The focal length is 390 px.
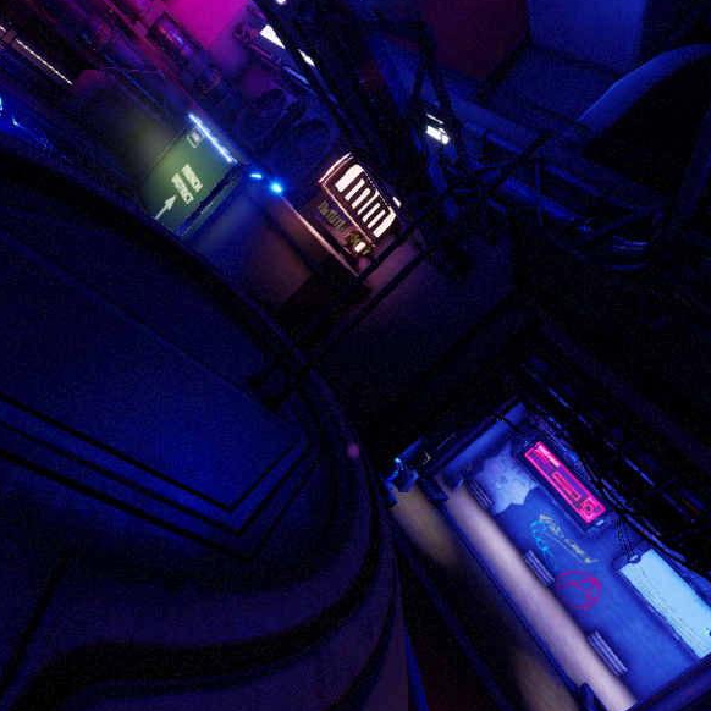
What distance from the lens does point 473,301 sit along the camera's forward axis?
47.9 feet

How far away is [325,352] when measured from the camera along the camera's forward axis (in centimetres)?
289

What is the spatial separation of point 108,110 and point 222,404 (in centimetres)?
3091

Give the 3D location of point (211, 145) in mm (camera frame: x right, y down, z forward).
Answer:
(-7356, -10797, 19806)

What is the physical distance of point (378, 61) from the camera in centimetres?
776

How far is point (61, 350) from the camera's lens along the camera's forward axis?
178 centimetres

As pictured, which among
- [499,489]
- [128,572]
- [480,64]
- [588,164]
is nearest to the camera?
[128,572]

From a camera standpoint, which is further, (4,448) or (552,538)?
(552,538)

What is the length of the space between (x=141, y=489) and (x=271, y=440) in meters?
1.10

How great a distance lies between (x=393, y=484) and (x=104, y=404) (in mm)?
18657

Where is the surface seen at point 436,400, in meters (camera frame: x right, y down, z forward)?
(3.14, 1.69, 15.10)

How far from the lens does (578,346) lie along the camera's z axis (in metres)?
12.6

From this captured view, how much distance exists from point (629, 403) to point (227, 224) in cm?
1786

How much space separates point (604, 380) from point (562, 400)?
9.35 feet

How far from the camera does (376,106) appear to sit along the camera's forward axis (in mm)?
8549

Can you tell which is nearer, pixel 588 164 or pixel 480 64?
pixel 588 164

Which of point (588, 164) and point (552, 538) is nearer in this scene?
point (588, 164)

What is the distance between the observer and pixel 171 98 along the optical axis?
73.6ft

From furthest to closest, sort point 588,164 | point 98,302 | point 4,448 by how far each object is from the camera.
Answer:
1. point 588,164
2. point 98,302
3. point 4,448

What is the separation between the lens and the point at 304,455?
2.84 meters

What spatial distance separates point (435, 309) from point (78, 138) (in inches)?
892

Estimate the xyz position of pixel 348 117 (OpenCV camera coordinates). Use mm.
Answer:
(-159, -5914, 9514)

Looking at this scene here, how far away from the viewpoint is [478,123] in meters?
17.3
